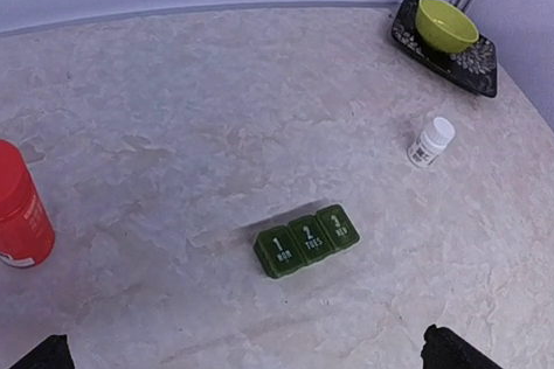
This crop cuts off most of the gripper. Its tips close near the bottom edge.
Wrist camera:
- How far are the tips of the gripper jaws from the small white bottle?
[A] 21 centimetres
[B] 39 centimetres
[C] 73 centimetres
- B
